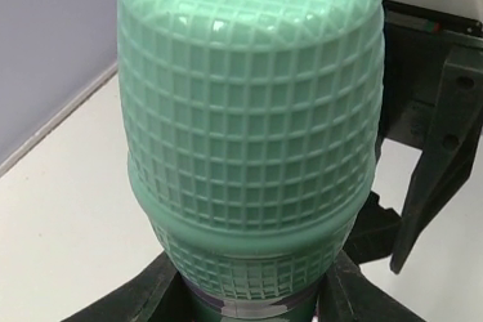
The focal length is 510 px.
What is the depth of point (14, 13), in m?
0.688
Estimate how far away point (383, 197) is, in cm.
67.5
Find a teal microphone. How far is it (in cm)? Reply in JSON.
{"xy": [249, 16], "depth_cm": 6.0}
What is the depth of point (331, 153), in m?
0.075
